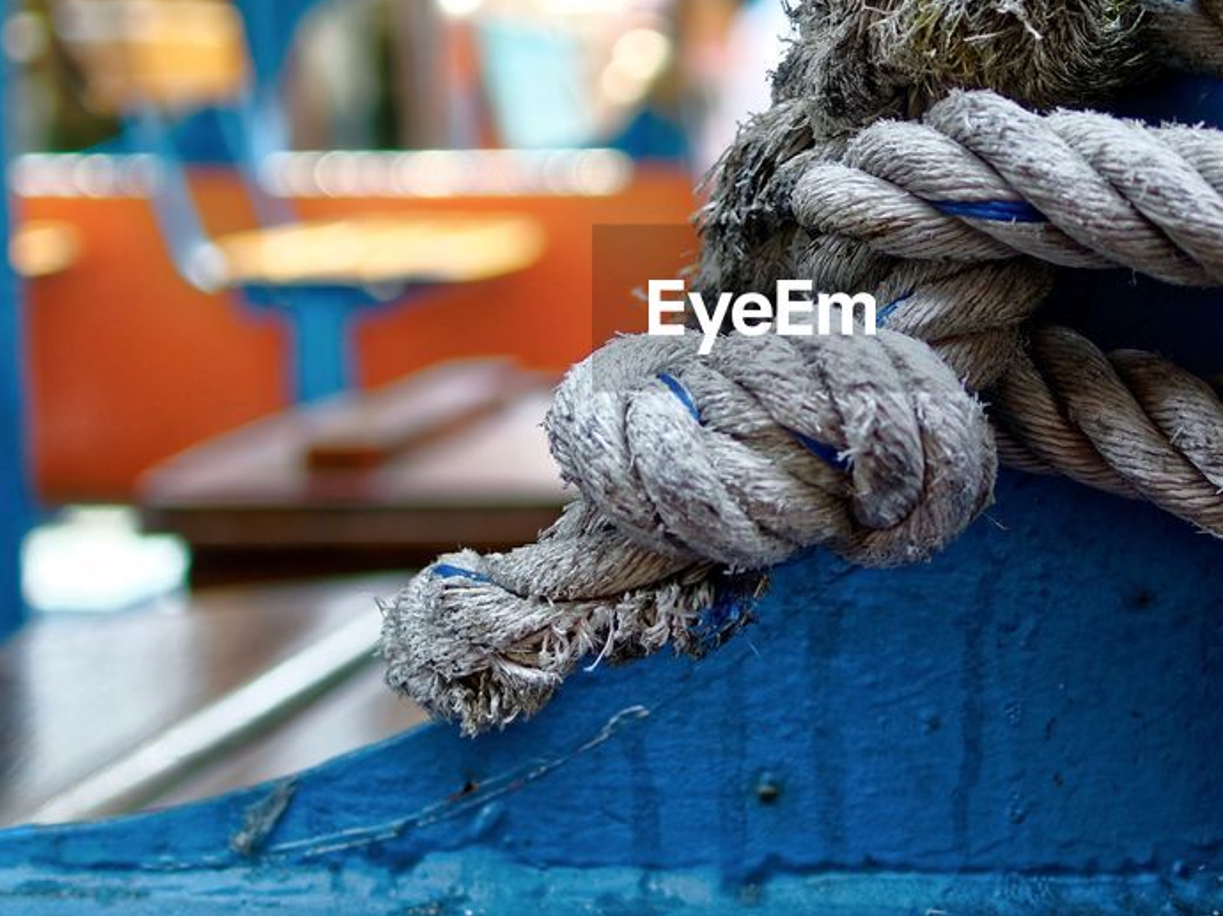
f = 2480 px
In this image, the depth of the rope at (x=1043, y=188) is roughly 0.40 m.
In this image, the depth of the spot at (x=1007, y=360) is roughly 0.43 m.
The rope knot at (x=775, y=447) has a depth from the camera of 0.39 m.
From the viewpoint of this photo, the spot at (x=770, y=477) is 0.39 m away.
